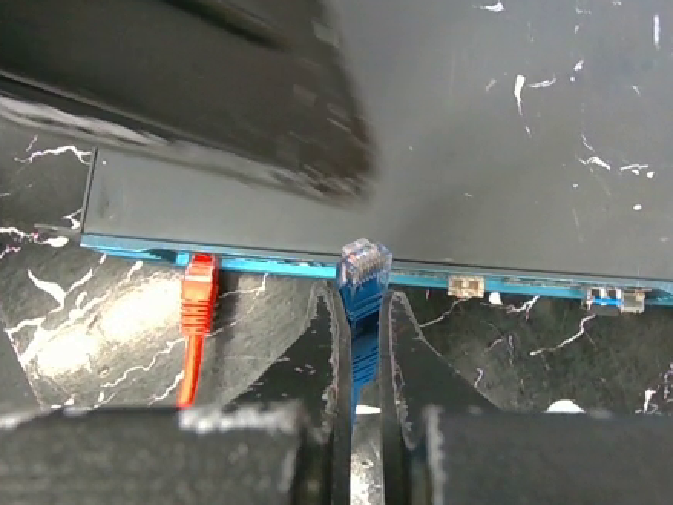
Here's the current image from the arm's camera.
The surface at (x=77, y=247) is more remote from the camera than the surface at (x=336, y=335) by 17 cm.
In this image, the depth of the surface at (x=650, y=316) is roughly 25 cm.
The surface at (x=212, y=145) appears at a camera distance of 10 cm.
